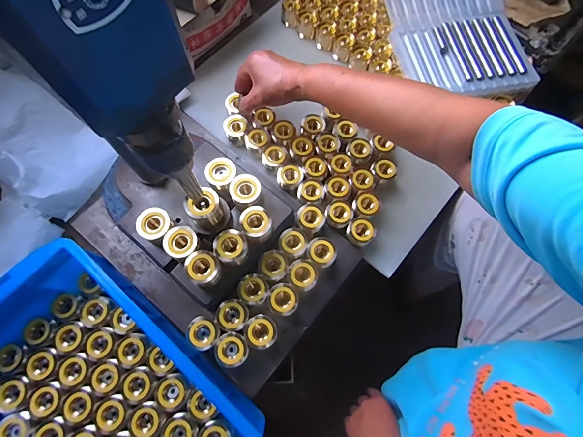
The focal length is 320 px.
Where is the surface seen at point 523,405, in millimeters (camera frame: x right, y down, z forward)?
(192, 155, 266)

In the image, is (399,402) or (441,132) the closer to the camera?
(441,132)

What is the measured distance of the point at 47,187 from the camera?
0.455 meters

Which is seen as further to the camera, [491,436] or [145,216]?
[145,216]

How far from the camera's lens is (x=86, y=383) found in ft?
1.315

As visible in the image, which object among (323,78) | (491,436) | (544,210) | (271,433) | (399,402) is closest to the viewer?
(544,210)

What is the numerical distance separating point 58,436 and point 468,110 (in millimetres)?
578

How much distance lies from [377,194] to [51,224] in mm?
494

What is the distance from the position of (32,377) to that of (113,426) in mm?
120

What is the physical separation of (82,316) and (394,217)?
0.469 meters

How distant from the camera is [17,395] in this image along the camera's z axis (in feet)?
1.306

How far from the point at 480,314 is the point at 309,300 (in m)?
0.270

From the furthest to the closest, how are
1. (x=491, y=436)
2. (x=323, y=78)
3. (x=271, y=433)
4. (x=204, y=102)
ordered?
(x=271, y=433) > (x=204, y=102) > (x=323, y=78) > (x=491, y=436)

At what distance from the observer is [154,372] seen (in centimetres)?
40.0

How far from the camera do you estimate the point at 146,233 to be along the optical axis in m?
0.394

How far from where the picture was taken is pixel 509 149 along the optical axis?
0.913 feet

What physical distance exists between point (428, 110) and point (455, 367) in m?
0.324

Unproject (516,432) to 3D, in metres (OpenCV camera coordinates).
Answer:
(0.185, 0.177, 0.266)

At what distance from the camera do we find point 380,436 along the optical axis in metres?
0.430

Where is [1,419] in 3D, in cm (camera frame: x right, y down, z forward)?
(-36.1, 25.0, 40.1)

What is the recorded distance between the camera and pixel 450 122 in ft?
1.034

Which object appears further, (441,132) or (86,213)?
(86,213)

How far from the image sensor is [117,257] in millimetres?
466
